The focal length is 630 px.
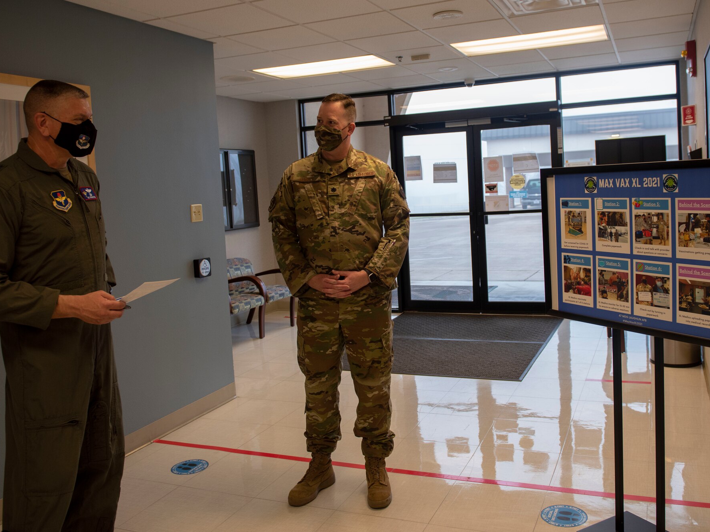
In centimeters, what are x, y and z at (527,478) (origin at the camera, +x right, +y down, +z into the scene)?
(84, 104, 310)

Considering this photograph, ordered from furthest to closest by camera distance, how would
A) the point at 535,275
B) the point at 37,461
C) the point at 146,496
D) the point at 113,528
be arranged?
the point at 535,275 → the point at 146,496 → the point at 113,528 → the point at 37,461

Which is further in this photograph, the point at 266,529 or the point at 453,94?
the point at 453,94

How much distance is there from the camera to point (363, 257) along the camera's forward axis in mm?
2844

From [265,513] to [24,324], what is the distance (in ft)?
4.92

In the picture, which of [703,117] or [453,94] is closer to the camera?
[703,117]

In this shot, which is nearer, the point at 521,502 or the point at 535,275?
the point at 521,502

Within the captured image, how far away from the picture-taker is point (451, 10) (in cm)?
417

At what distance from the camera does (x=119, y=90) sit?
12.1 feet

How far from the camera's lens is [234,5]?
145 inches

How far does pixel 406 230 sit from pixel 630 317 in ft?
3.76

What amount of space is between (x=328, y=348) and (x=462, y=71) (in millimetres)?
4471

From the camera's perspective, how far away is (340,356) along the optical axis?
2.94 meters

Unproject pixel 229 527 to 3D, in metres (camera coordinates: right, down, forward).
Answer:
(-0.55, 1.16, 2.79)

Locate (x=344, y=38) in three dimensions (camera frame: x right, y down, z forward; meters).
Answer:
(-0.08, -1.71, 4.74)

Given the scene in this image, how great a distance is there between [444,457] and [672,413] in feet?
5.08

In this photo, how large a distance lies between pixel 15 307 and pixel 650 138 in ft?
12.6

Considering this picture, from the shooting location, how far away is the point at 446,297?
24.9ft

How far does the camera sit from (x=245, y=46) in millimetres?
4781

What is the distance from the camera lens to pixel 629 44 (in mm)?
5582

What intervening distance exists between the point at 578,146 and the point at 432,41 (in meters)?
2.63

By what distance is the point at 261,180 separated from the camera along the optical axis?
304 inches

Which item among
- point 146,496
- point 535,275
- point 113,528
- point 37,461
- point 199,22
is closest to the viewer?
point 37,461
